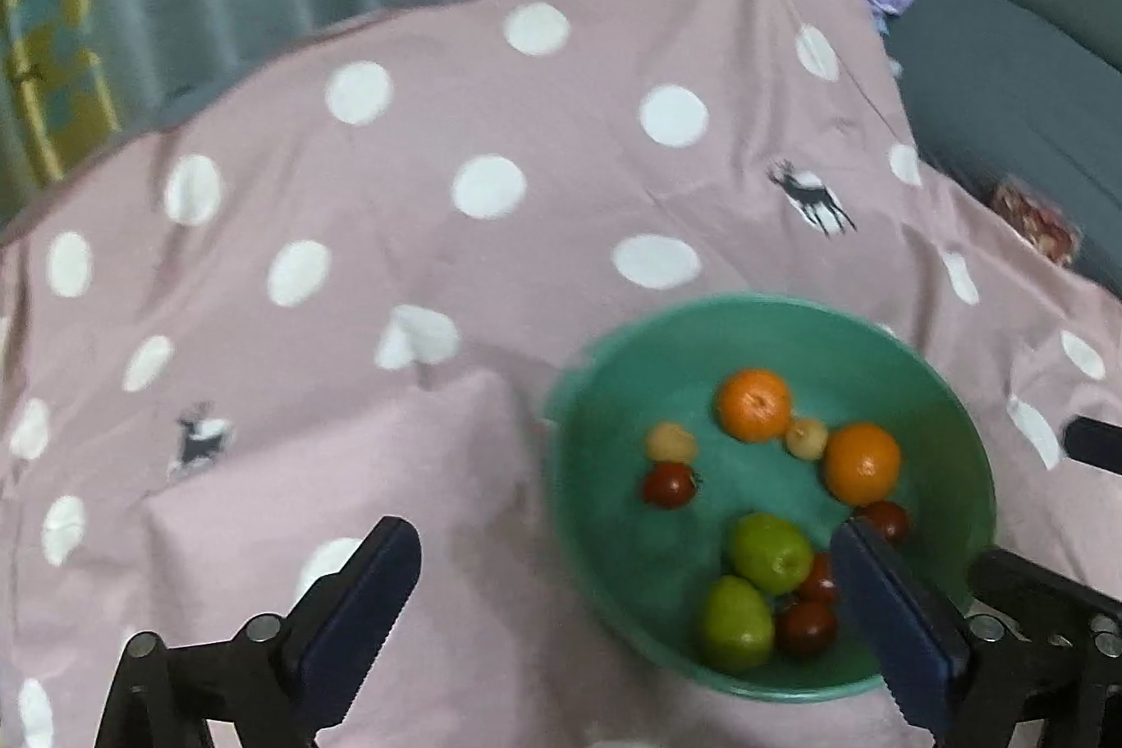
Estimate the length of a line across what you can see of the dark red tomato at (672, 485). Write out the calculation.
Physical span ≈ 2.8 cm
Edges: (644, 480), (696, 490)
Span in pixels = √((696 − 644)² + (490 − 480)²) = 53 px
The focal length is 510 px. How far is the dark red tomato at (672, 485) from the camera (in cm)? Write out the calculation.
Depth = focal length × physical span / span in pixels = 510 × 2.8 / 53 = 26.9 cm
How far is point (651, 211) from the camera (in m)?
0.45
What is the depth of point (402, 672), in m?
0.21
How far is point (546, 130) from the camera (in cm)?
46.5
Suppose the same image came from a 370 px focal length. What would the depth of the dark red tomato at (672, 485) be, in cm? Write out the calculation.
Depth = focal length × physical span / span in pixels = 370 × 2.8 / 53 = 19.5 cm
